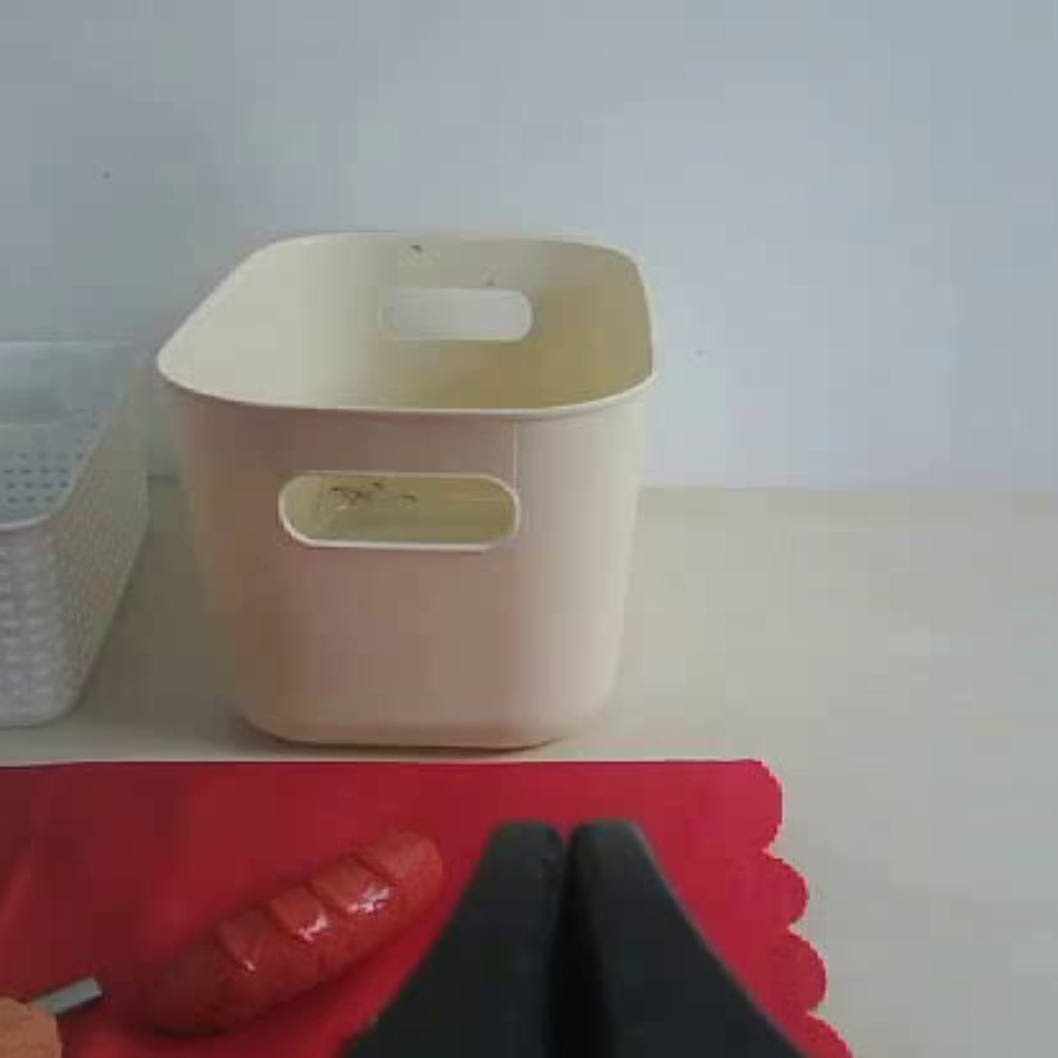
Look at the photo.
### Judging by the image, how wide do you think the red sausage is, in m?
about 0.03 metres

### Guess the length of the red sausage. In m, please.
about 0.09 metres

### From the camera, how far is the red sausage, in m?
about 0.36 metres

